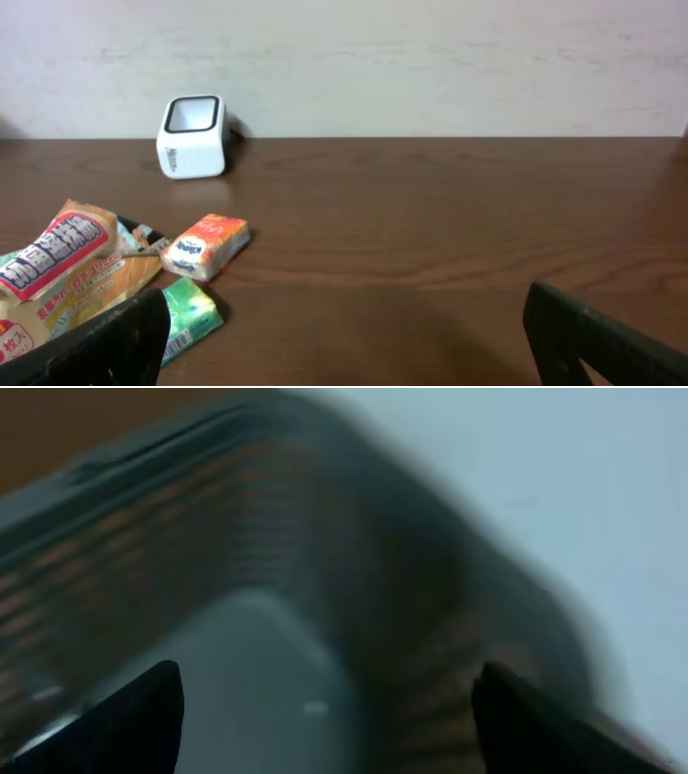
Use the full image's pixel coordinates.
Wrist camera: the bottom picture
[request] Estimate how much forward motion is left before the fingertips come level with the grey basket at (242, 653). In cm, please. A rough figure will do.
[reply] about 27 centimetres
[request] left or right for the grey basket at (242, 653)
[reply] left
